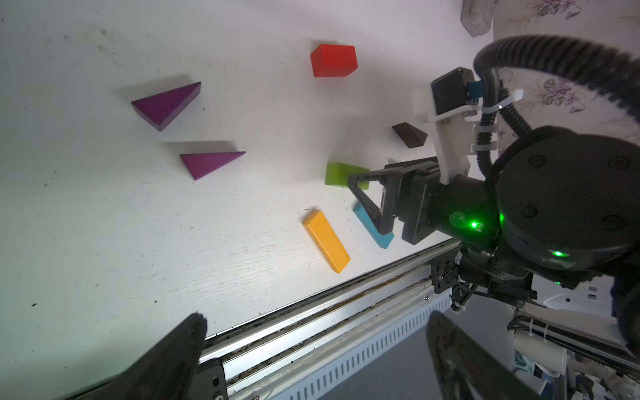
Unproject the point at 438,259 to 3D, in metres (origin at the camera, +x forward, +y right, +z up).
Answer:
(0.470, 0.255, -0.122)

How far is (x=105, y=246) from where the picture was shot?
0.693 feet

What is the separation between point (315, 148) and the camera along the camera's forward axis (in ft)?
1.064

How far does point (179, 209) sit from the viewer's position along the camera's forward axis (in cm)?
24.1

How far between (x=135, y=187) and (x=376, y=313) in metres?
0.386

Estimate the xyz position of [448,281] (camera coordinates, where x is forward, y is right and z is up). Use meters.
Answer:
(0.486, 0.285, -0.172)

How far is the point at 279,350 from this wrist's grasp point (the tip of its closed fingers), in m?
0.256

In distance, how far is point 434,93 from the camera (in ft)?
0.670

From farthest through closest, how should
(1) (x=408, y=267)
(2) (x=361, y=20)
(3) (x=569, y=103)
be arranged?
(3) (x=569, y=103), (1) (x=408, y=267), (2) (x=361, y=20)

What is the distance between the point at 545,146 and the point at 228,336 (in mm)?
334

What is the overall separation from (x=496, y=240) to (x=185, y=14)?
36.4cm

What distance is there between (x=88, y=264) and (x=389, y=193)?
0.942ft

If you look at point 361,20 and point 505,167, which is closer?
point 505,167

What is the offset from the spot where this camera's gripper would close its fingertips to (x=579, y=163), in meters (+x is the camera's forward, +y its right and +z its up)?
(0.022, 0.137, 0.067)

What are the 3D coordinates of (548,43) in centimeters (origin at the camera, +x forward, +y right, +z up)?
(8.9, 9.2, 5.7)

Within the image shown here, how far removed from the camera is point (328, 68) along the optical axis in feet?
0.993

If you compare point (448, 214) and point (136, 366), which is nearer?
point (136, 366)

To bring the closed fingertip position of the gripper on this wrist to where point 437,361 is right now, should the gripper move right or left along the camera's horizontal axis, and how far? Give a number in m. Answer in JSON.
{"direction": "right", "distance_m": 0.047}

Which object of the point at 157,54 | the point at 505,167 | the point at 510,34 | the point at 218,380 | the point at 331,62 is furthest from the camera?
the point at 510,34

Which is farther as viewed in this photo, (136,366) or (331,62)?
(331,62)

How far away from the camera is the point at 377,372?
395mm

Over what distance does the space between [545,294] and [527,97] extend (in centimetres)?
53.6

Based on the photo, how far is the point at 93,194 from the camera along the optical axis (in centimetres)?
20.7

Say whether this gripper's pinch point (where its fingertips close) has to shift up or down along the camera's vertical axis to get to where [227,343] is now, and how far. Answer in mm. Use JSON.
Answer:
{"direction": "down", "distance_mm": 114}

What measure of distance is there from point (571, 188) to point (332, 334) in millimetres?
325

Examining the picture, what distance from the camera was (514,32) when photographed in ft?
2.067

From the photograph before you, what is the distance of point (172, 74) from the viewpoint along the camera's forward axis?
23.6cm
